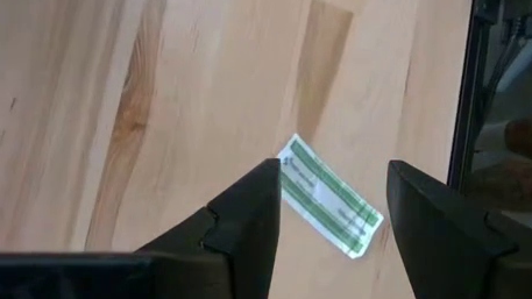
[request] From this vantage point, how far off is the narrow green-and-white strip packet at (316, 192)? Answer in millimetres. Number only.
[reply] 238
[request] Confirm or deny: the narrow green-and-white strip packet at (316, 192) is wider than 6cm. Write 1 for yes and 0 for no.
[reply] 0
